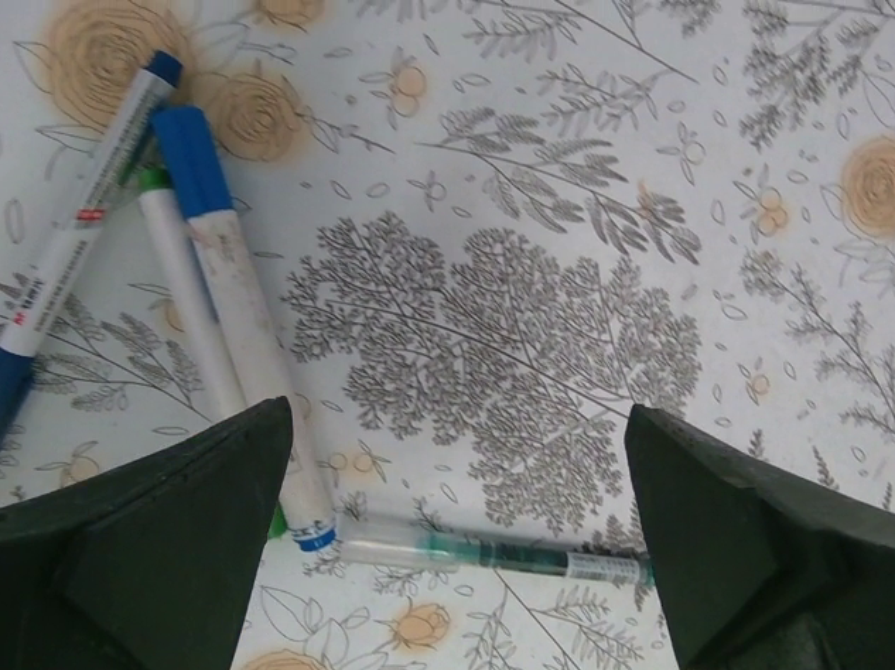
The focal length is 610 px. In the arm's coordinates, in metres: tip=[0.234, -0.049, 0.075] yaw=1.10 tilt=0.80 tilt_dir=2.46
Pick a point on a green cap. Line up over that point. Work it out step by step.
Green cap: pixel (154, 177)
Where the gripper would land: (417, 380)
Error right in the picture ≈ -0.081 m
Error up in the picture ≈ 0.066 m
Picture right, in the arm's axes = (cos(yaw), sin(yaw)) = (cos(1.10), sin(1.10)) = (0.454, 0.891)
Picture up, in the arm's axes = (-sin(yaw), cos(yaw)) = (-0.891, 0.454)
Move = error right × picture right + error up × picture up = -0.081 × (0.454, 0.891) + 0.066 × (-0.891, 0.454) = (-0.096, -0.042) m
Target = tip + move = (0.234, -0.049) + (-0.096, -0.042) = (0.138, -0.091) m
Length of the move = √((-0.096)² + (-0.042)²) = 0.105 m
Lined up to begin with (within 0.02 m)? 0.105 ≥ 0.02, so no
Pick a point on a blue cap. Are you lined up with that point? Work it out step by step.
Blue cap: pixel (180, 123)
Where the gripper would land: (417, 380)
Error right in the picture ≈ -0.072 m
Error up in the picture ≈ 0.080 m
Picture right, in the arm's axes = (cos(yaw), sin(yaw)) = (cos(1.10), sin(1.10)) = (0.454, 0.891)
Picture up, in the arm's axes = (-sin(yaw), cos(yaw)) = (-0.891, 0.454)
Move = error right × picture right + error up × picture up = -0.072 × (0.454, 0.891) + 0.080 × (-0.891, 0.454) = (-0.104, -0.028) m
Target = tip + move = (0.234, -0.049) + (-0.104, -0.028) = (0.130, -0.077) m
Length of the move = √((-0.104)² + (-0.028)²) = 0.108 m
Lined up (within 0.02 m)? 0.108 ≥ 0.02, so no
